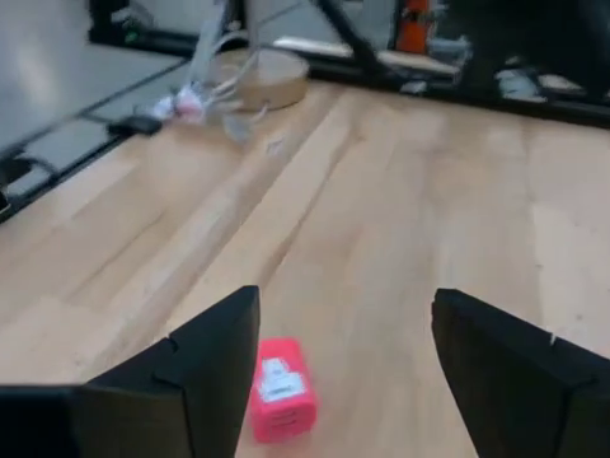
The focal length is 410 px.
How far is pixel (331, 333) from where the picture was taken, in centimeters?
Answer:
27.4
How far away from the viewer does pixel (268, 379) sit, in centimeters?
Answer:
20.6
Compute the depth of pixel (533, 286) in camera coordinates. I need it in centimeters.
Answer:
31.6
Report the depth value at pixel (139, 122). I need it in centimeters.
Answer:
50.8
Camera distance of pixel (27, 225), in centimeters?
Answer:
35.2
Between pixel (533, 286) and pixel (449, 249), how far is it, in centimeters?
Answer:
6.8
